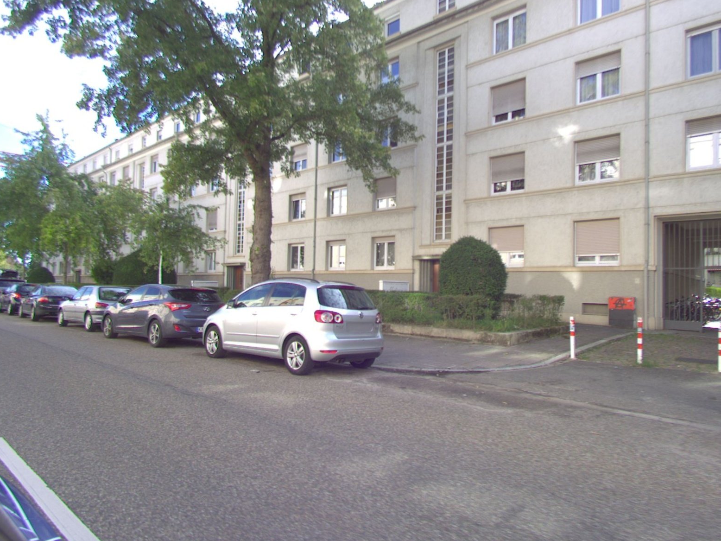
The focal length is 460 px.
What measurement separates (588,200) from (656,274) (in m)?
3.43

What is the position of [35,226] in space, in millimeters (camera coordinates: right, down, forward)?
(-21860, -2880, 32150)

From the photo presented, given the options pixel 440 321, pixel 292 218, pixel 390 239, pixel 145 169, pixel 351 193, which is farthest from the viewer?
pixel 145 169

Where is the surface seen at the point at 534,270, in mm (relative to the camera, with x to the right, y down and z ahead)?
(6904, 22, 18104)

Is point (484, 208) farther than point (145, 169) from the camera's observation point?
No

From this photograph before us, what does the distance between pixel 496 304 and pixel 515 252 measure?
6.18 metres

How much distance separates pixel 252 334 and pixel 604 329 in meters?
12.1

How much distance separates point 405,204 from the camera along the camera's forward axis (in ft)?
74.4

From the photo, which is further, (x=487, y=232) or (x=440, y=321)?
(x=487, y=232)

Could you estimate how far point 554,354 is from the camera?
1010cm

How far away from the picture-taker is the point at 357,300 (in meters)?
7.98

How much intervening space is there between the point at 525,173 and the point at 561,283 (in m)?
4.58

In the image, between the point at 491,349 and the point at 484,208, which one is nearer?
the point at 491,349

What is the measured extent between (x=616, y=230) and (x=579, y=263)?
5.64ft

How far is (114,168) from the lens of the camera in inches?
1983

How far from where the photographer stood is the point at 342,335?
7.47 metres

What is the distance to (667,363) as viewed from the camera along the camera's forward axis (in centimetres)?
921

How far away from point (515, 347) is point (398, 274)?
12285mm

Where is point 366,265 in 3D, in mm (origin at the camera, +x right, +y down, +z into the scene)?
(350, -264, 24354)

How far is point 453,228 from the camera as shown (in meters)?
24.7

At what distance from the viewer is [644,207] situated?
50.9ft

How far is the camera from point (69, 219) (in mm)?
32518

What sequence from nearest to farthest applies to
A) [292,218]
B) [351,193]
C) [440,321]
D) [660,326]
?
[440,321], [660,326], [351,193], [292,218]
